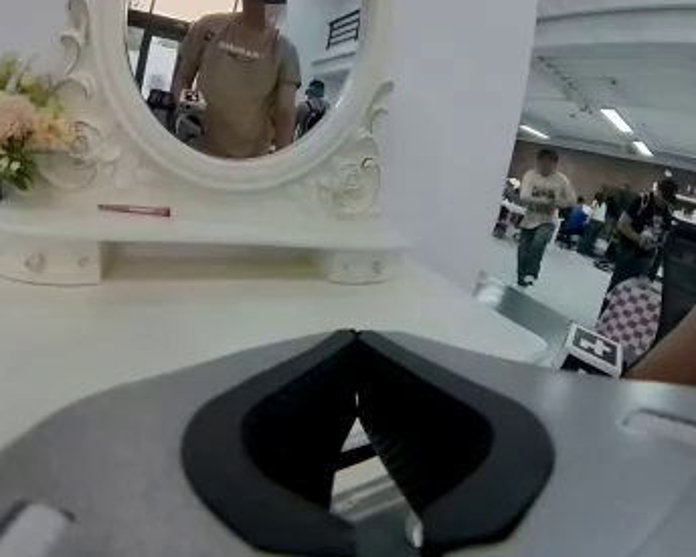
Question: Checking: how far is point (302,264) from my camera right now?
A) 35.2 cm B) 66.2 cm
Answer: B)

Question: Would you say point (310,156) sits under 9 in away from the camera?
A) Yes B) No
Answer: B)

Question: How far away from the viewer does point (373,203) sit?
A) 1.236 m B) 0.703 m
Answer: B)

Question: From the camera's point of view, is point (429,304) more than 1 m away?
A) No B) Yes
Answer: A)

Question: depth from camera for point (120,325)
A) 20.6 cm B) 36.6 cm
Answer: B)

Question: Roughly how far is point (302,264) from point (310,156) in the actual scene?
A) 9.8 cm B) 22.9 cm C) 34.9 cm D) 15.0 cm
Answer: B)

